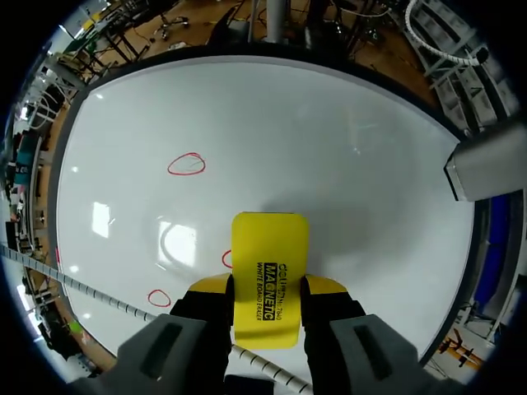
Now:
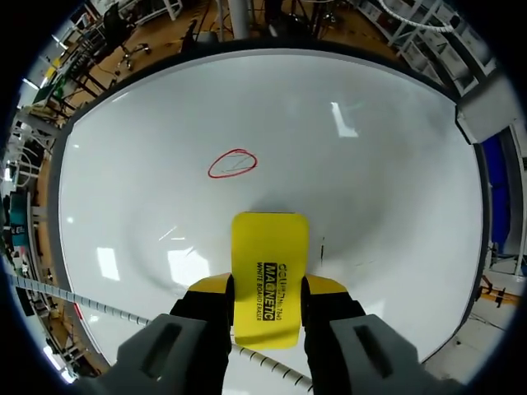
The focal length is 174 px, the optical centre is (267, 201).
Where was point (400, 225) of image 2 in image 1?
[338, 264]
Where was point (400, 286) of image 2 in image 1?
hidden
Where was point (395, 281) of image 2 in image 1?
hidden
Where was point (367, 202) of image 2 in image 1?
hidden
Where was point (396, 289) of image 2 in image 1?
hidden
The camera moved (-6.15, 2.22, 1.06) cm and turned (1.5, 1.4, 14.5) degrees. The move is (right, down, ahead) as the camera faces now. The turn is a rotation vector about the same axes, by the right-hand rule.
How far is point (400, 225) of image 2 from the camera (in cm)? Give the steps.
Same point in image 1: (338, 264)
Lens distortion: too large to triangulate
Estimated depth ≈ 14.5 cm
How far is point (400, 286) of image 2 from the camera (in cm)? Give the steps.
Same point in image 1: hidden, so can't triangulate
Estimated depth ≈ 14.0 cm
